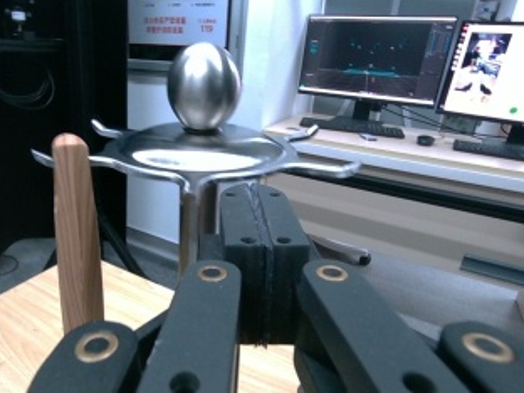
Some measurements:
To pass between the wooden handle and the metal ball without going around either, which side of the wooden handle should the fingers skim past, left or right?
Right.

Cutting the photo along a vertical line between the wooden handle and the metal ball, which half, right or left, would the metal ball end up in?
Right.

